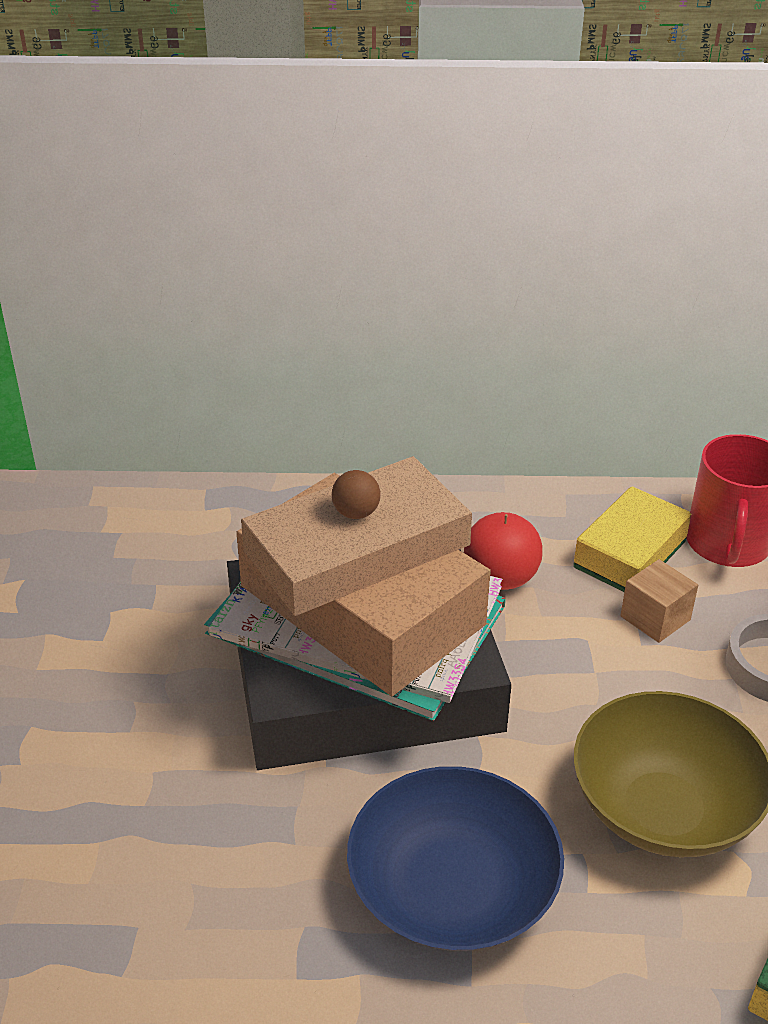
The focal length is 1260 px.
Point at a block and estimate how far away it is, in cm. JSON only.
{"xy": [658, 600], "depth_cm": 115.4}
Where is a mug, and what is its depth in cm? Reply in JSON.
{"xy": [730, 506], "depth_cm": 121.7}
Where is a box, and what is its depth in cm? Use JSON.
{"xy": [355, 550], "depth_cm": 99.8}
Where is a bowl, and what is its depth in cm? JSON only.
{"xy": [672, 773], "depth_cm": 105.5}
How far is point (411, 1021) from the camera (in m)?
0.889
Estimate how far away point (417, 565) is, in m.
1.036
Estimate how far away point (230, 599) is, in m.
1.101
